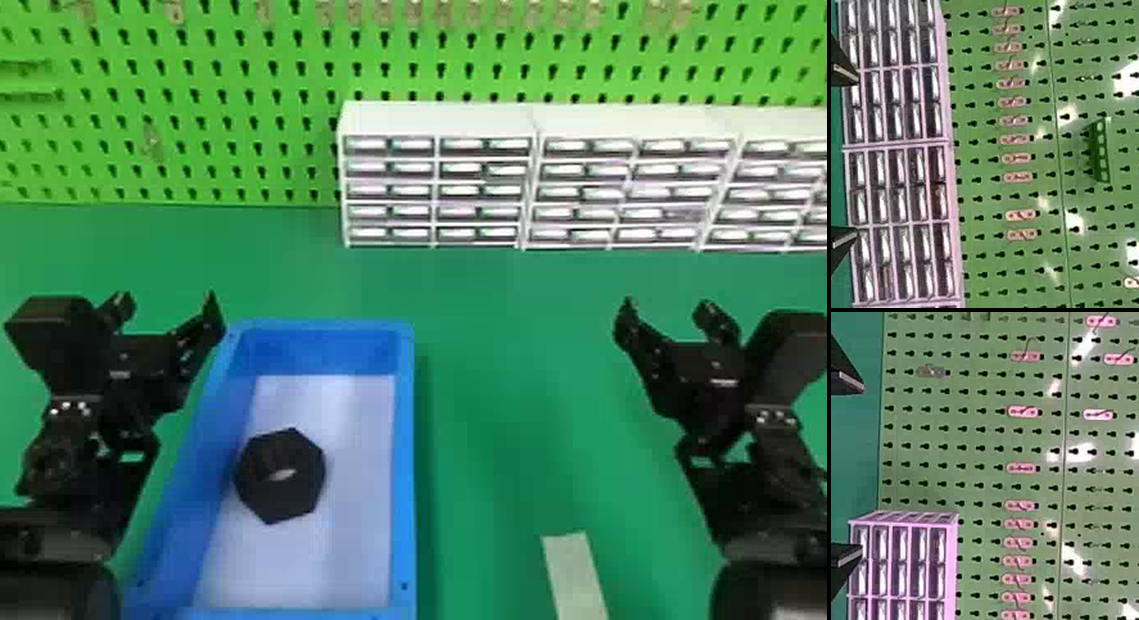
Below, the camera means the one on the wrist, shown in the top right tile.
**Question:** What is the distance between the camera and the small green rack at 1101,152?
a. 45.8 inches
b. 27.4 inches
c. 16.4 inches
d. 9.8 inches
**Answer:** b

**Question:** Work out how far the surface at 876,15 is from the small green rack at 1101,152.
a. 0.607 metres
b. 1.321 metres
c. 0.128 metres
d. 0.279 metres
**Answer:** a

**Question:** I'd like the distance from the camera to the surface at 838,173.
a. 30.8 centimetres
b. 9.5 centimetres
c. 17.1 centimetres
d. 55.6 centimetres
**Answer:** d

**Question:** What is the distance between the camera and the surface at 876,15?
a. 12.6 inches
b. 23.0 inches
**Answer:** b

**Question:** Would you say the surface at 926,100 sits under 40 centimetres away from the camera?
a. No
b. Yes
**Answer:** a

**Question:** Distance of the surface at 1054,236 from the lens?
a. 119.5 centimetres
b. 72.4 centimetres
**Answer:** b

